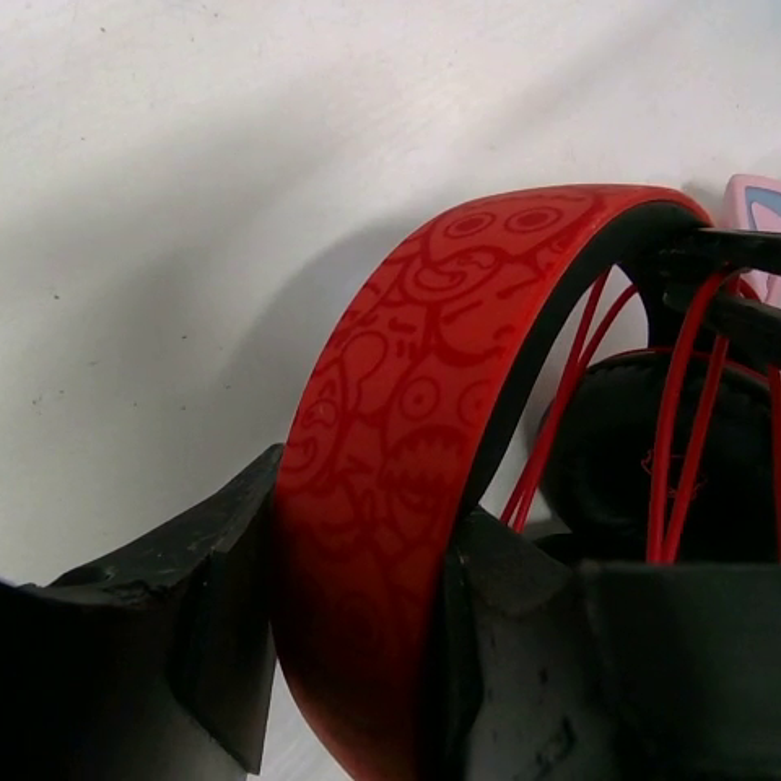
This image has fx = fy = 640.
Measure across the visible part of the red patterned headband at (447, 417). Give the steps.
Real size ≈ 10.5 cm
Edge pixels: (298, 703), (569, 186)
Size in pixels = √((569 − 298)² + (703 − 186)²) = 584 px
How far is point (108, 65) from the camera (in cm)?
15.7
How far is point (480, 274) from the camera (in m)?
0.105
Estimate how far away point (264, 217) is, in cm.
17.8
